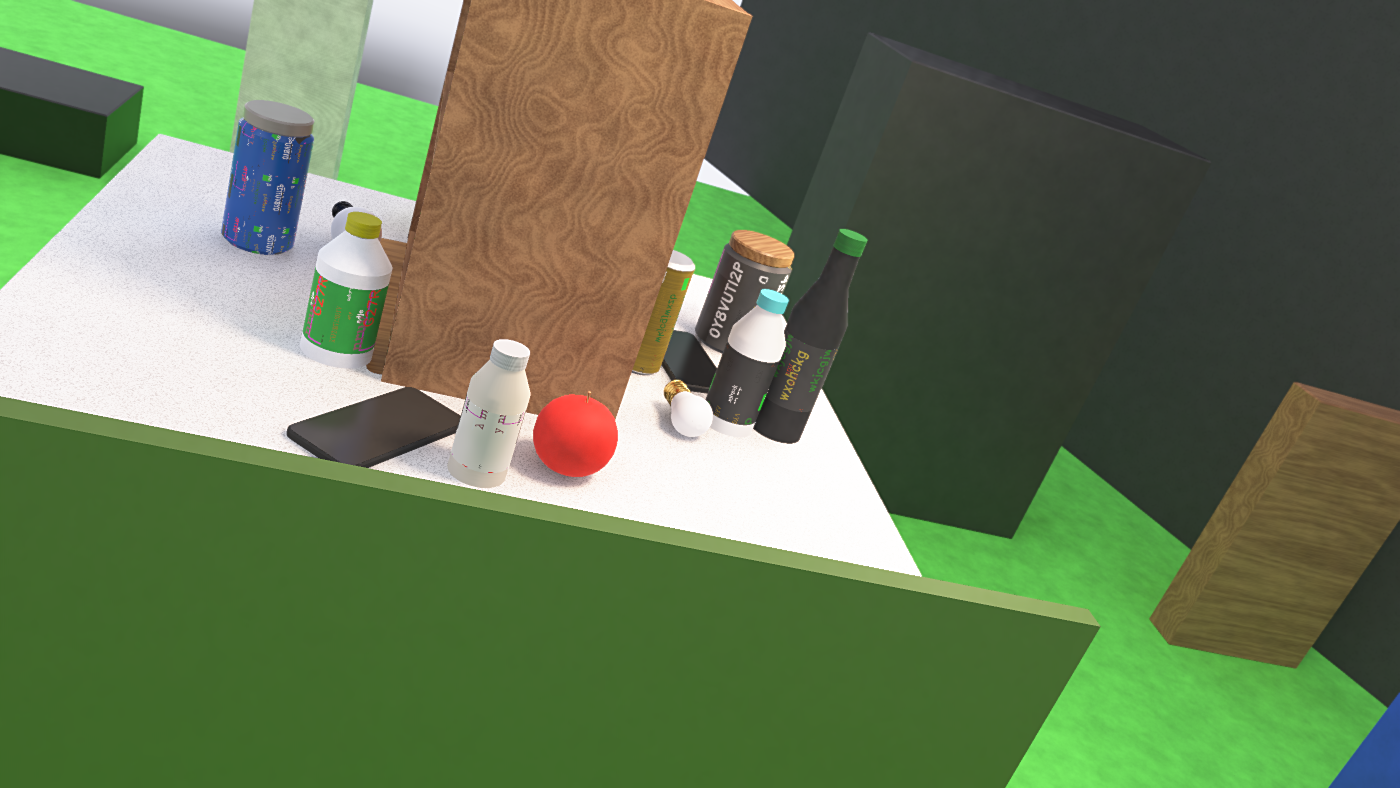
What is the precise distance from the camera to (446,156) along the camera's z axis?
95.5 cm

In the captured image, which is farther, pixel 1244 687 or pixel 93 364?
pixel 1244 687

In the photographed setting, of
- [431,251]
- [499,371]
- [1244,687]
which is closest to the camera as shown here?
[499,371]

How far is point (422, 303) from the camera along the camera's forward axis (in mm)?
1013

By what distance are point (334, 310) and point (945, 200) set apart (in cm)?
202.9

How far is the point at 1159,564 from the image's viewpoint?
3491 mm

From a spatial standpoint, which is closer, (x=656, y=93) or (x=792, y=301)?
(x=656, y=93)

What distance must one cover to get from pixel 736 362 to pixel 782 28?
4994 millimetres

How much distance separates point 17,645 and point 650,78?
24.41 inches

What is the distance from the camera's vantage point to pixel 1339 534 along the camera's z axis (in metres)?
2.95

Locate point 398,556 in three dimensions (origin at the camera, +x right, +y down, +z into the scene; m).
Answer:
(-0.186, 0.100, 0.698)

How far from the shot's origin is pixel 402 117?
16.748 ft

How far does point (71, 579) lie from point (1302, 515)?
294.6 cm

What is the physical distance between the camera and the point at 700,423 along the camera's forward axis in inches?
44.33

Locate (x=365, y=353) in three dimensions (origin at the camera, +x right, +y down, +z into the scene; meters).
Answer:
(-0.310, -0.038, 1.049)

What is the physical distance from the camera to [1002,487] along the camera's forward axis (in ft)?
10.52

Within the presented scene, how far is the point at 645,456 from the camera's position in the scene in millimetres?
1081

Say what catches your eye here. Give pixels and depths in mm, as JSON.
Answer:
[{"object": "bottle", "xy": [748, 366], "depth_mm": 1148}]
